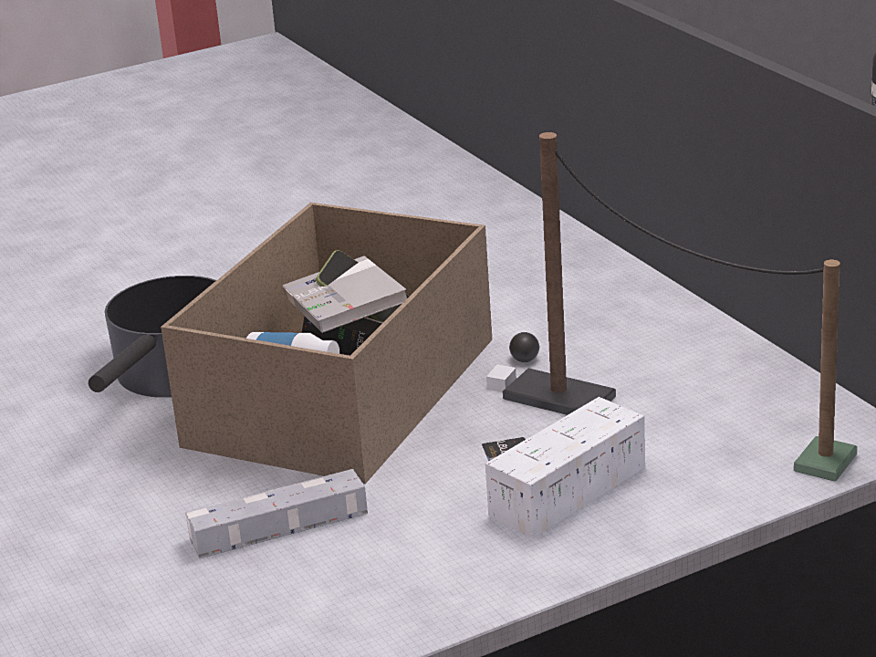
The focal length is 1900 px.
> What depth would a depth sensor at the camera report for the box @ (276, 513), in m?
2.15
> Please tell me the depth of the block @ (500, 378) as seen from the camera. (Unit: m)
2.42
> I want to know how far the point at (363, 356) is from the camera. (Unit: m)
2.20
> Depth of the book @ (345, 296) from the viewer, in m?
2.39
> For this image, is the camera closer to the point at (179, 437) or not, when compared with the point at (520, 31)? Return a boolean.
true
